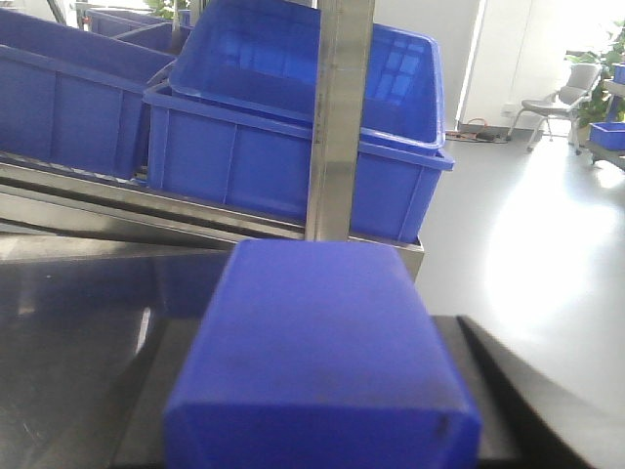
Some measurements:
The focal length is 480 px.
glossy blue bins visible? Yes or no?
Yes
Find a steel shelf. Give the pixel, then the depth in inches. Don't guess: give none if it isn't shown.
<147, 200>, 28.2 inches
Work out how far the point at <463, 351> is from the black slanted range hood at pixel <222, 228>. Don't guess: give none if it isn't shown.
none
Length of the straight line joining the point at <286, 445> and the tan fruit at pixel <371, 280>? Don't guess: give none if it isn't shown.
none
